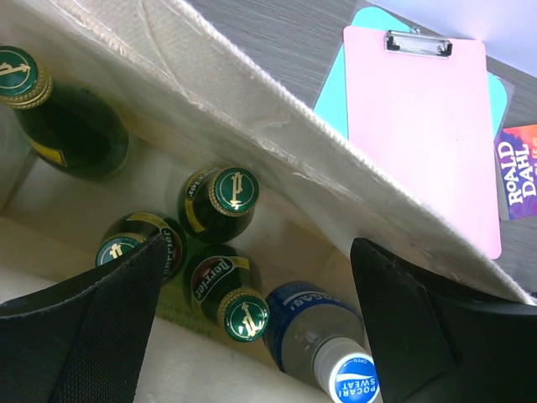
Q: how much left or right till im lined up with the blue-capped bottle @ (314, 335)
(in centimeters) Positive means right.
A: 3.1
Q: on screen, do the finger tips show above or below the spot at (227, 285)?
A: above
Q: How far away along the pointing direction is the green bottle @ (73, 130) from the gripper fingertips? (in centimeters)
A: 10.1
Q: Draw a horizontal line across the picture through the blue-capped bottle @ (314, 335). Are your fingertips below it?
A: no
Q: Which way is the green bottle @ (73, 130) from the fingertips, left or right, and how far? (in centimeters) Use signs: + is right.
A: -13.0
